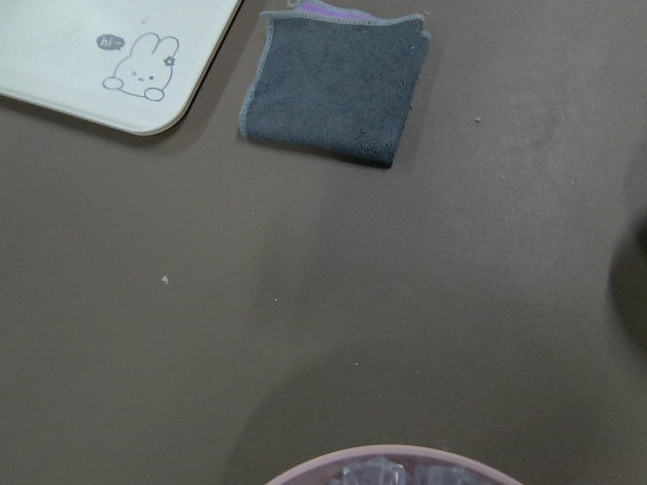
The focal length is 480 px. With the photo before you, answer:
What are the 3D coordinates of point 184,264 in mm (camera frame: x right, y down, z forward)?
(-101, 16, 348)

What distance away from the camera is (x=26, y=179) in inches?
15.26

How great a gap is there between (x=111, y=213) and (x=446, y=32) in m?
0.300

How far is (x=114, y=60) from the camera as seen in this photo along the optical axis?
1.349ft

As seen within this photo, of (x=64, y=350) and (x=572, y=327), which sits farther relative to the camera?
(x=64, y=350)

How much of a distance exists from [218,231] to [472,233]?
18.1cm

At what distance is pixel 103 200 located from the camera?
1.223 ft

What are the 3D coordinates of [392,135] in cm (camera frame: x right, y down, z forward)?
(5.0, -7.8, 34.4)

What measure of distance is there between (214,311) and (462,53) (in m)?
0.272

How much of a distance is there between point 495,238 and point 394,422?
0.455 feet

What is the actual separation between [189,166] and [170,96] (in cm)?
6.7

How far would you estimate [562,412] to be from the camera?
11.31 inches

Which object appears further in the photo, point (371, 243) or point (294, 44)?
point (294, 44)

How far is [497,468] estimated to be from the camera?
0.928 feet

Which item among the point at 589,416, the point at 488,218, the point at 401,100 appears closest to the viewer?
the point at 589,416

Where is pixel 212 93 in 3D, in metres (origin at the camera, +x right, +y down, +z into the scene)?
(-0.091, -0.123, 0.390)

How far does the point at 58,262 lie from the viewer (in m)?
0.361

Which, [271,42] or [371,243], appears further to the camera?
[271,42]

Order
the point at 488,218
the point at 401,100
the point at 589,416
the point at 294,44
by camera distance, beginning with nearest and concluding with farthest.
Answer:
1. the point at 589,416
2. the point at 488,218
3. the point at 401,100
4. the point at 294,44

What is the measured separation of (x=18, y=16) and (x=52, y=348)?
32.0 cm

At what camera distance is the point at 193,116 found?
38.6 cm

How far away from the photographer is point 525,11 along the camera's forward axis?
376 mm

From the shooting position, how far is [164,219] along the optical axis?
361mm
